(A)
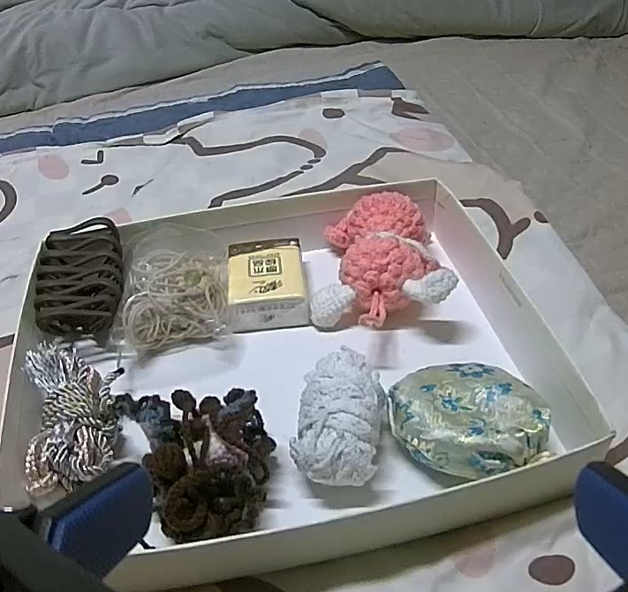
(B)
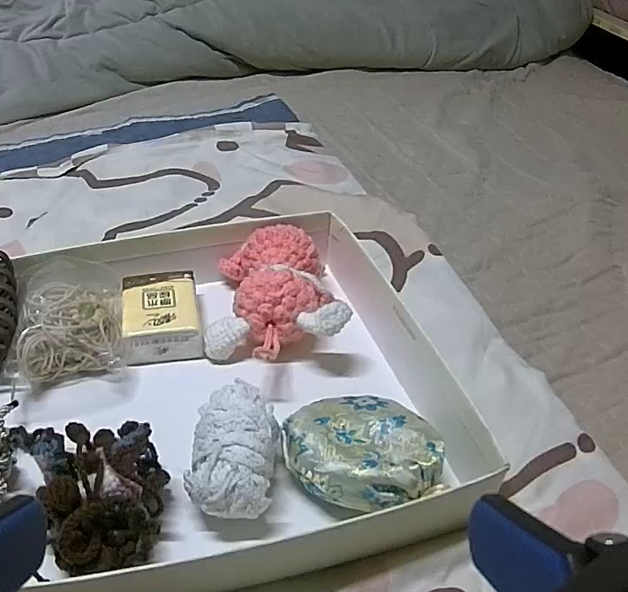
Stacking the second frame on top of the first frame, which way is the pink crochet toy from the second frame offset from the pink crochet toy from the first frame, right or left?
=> left
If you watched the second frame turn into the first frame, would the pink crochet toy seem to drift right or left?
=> right
